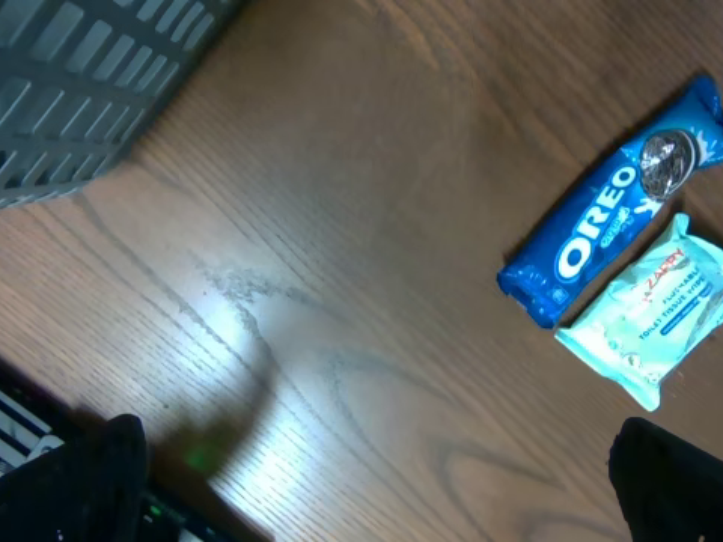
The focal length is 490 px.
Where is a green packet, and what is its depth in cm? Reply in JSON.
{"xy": [684, 288], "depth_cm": 34.6}
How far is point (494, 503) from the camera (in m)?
0.399
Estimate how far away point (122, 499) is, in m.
0.091
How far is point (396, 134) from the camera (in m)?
0.352
